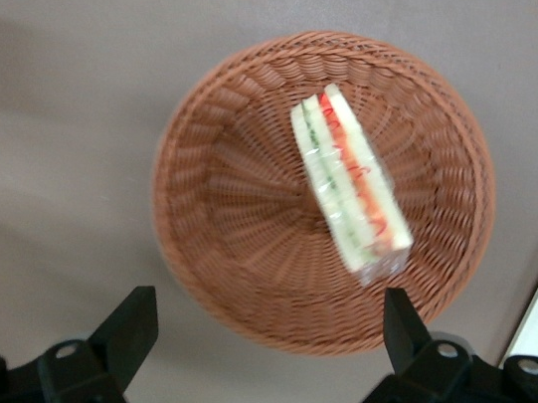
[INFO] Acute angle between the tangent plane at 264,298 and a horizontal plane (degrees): 50
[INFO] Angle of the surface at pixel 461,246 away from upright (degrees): 28
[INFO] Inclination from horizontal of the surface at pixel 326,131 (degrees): 46
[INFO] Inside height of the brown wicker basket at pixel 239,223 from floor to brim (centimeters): 4.5
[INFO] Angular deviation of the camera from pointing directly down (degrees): 21
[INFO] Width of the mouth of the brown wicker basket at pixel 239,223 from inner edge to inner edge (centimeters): 27.4
